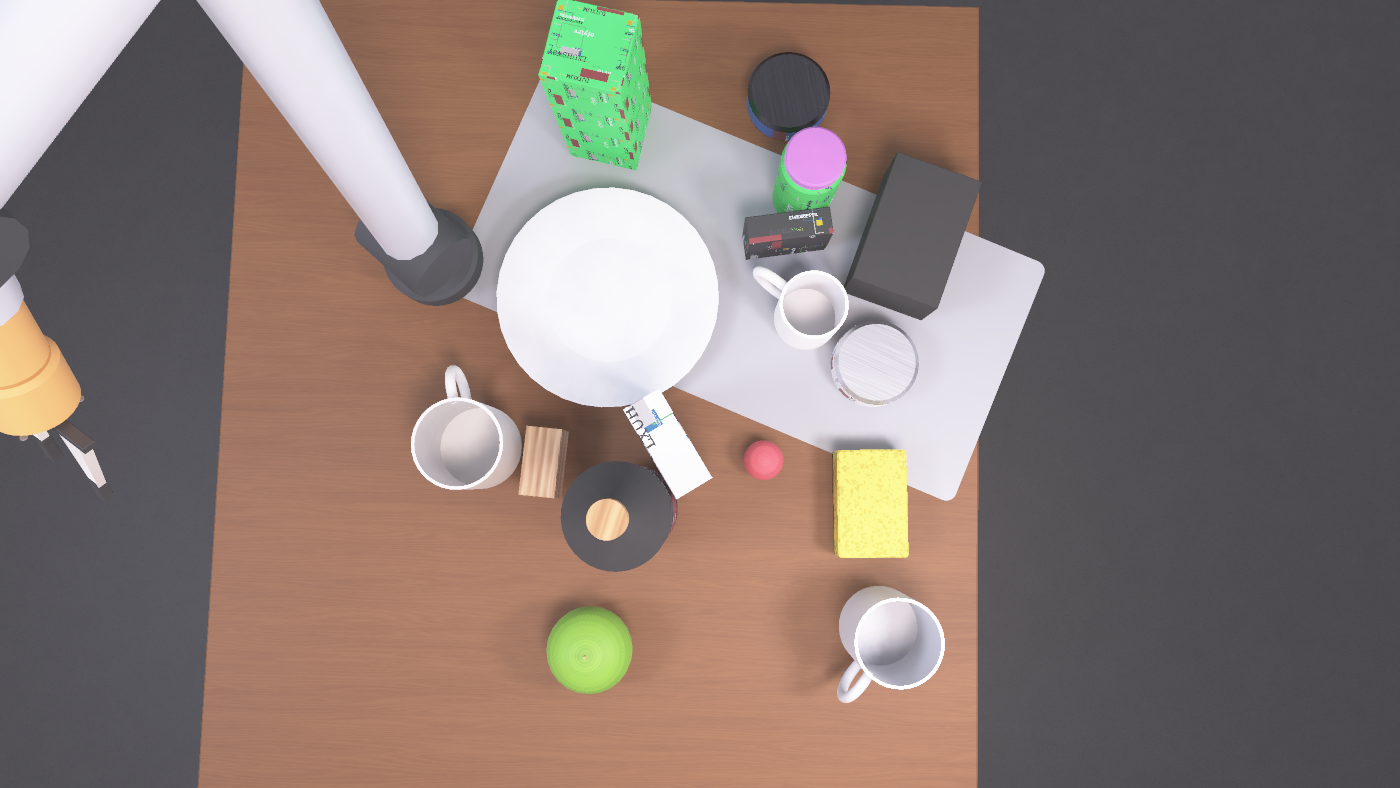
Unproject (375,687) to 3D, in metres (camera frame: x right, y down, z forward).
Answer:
(-0.326, 0.295, 1.052)

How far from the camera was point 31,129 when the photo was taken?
53.5cm

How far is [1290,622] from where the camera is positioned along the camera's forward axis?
6.329ft

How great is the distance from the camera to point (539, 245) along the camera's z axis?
1075 millimetres

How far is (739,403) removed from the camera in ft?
3.525

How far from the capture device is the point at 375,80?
110.5 centimetres

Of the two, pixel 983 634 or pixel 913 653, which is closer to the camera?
pixel 913 653

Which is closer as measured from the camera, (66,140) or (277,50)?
(277,50)

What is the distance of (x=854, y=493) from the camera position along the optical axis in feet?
3.367

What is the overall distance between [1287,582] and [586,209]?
1574mm

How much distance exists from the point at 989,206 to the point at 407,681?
4.670 ft

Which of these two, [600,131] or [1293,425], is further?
[1293,425]

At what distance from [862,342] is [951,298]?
0.380 feet

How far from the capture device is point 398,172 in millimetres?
806

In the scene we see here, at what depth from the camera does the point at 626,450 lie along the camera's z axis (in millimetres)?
1072

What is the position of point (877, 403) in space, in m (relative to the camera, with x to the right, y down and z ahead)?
(0.177, 0.009, 1.042)

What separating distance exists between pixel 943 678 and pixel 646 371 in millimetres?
430

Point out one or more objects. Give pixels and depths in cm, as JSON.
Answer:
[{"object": "block", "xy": [543, 462], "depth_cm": 101.9}, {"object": "mug", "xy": [888, 641], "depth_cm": 105.1}]
